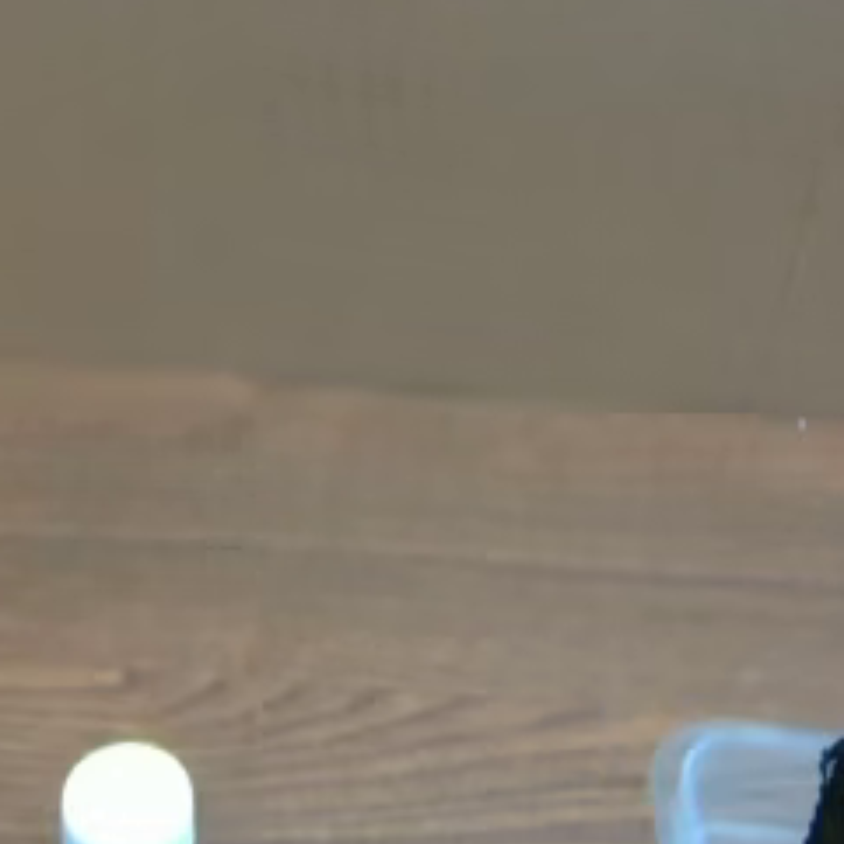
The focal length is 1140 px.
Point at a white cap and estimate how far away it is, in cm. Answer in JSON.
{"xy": [127, 796], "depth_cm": 25.6}
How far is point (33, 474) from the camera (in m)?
0.57
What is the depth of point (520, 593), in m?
0.50
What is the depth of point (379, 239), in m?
0.62
